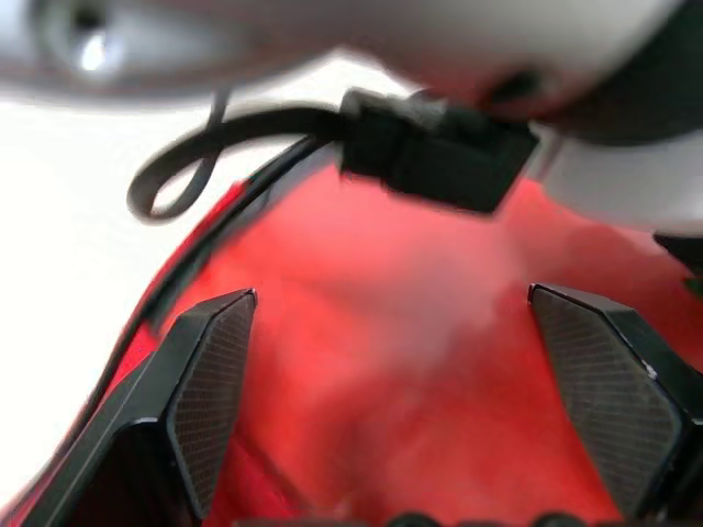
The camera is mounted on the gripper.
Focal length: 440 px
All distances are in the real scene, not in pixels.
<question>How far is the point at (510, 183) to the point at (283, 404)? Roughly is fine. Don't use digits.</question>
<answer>six centimetres</answer>
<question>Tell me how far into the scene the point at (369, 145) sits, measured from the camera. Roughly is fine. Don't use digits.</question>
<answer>seven centimetres</answer>
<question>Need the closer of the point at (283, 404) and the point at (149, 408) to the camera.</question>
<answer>the point at (149, 408)</answer>
